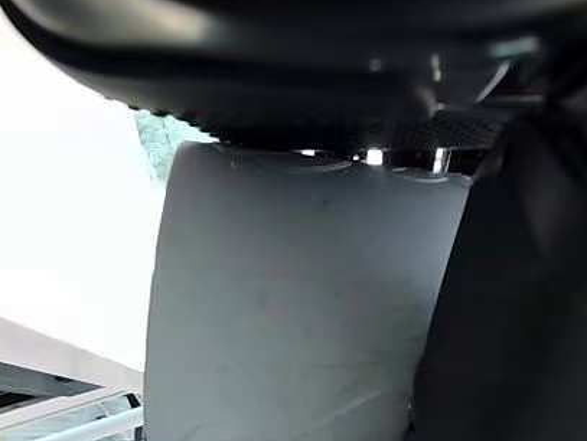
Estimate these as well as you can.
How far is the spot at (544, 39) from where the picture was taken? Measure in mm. 44 millimeters or so.
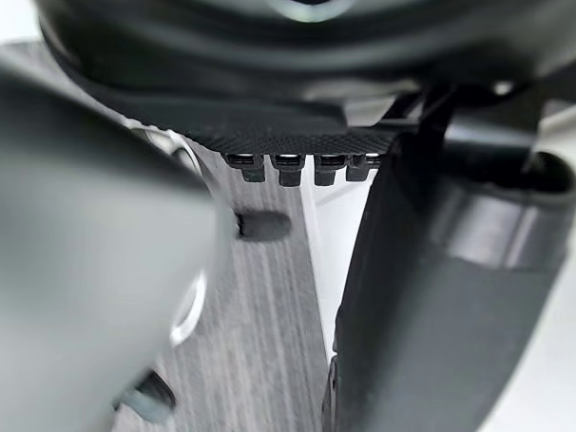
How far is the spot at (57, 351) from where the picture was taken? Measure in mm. 94 millimeters or so.
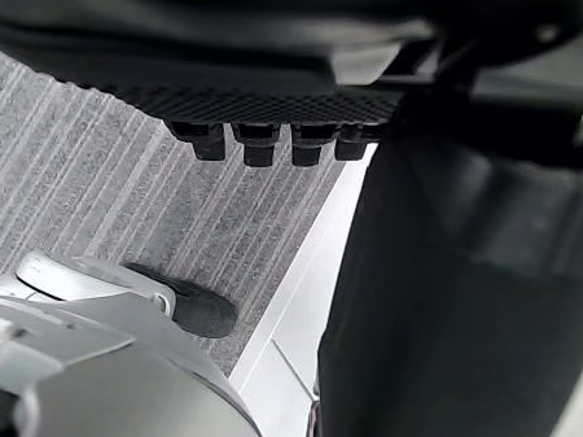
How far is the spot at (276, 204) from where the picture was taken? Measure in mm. 610 millimeters or so.
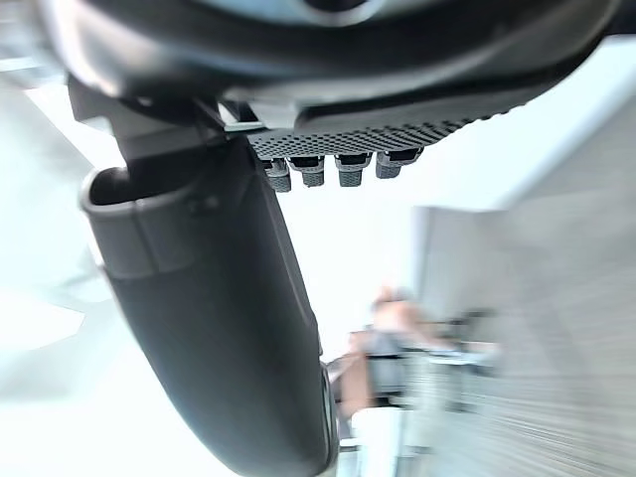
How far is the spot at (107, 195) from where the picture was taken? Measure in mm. 61 millimeters or so.
